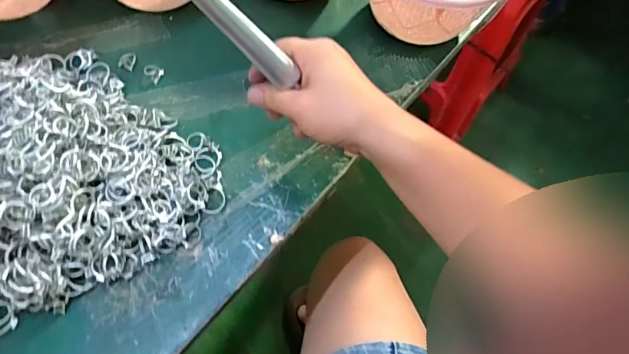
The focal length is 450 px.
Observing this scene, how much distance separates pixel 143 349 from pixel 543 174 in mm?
1217

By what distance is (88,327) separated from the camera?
0.33 meters

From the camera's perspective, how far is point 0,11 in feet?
1.22

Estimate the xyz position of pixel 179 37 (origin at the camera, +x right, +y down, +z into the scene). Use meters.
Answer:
(-0.143, -0.148, 0.462)

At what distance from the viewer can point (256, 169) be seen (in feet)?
1.31

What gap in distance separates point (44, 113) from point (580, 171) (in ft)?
4.21

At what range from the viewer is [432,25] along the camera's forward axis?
43.5 cm

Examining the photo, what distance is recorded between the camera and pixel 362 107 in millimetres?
300

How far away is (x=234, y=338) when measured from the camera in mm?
984

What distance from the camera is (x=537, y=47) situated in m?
1.52

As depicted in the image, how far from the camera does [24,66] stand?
0.40 m

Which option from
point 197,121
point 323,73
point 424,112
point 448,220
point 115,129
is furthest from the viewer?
point 424,112

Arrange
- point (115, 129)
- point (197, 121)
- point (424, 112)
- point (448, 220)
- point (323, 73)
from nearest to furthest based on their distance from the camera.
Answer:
point (323, 73) < point (448, 220) < point (115, 129) < point (197, 121) < point (424, 112)

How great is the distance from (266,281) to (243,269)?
0.73 m

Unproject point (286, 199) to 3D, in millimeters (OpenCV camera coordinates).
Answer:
(-24, 19, 391)

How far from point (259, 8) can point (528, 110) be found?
1.10 metres

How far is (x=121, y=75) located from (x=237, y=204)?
7.09 inches

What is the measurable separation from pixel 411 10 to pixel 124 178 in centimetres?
29.9

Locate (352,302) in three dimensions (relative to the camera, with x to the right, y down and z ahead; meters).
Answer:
(0.044, 0.146, 0.544)

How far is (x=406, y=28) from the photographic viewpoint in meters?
0.45

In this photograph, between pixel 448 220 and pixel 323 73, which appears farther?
pixel 448 220

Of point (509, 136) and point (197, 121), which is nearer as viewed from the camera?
point (197, 121)

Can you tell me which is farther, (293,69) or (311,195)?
(311,195)
